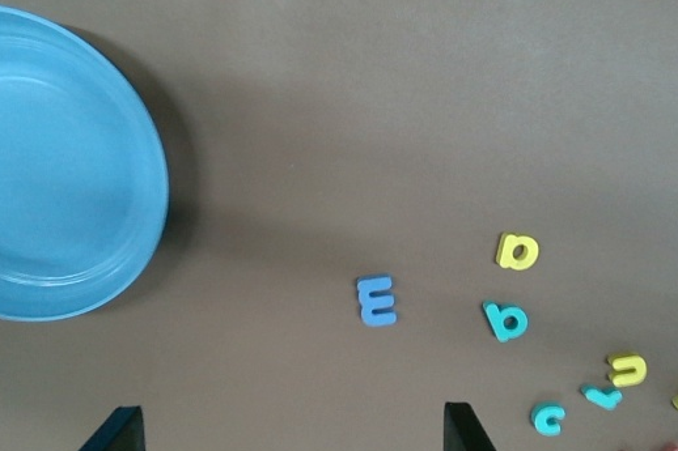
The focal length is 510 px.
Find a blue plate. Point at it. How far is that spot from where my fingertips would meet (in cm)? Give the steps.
Where the fingertips would meet: pixel (296, 414), depth: about 16.4 cm
Blue plate: pixel (38, 174), depth: about 33.1 cm
Ahead = object depth - fingertip depth = 33.1 - 16.4 = 16.7 cm
Right of the fingertips: about -18.0 cm
Down from the fingertips: about -9.4 cm
Straight-line distance = sqrt(ahead^2 + right^2 + down^2) = sqrt(16.7^2 + (-18.0)^2 + (-9.4)^2) = 26.3 cm
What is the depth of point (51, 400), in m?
0.388
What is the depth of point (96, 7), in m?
0.304
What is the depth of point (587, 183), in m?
0.335
